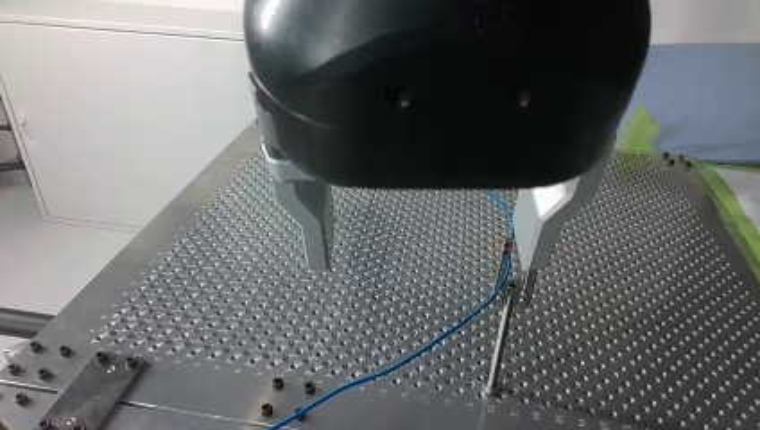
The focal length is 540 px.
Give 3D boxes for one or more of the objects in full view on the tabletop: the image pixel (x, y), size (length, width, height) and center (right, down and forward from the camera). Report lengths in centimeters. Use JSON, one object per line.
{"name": "silver metal rod", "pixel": [492, 387], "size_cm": [1.2, 1.0, 10.4], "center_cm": [10.7, 12.0, 48.4]}

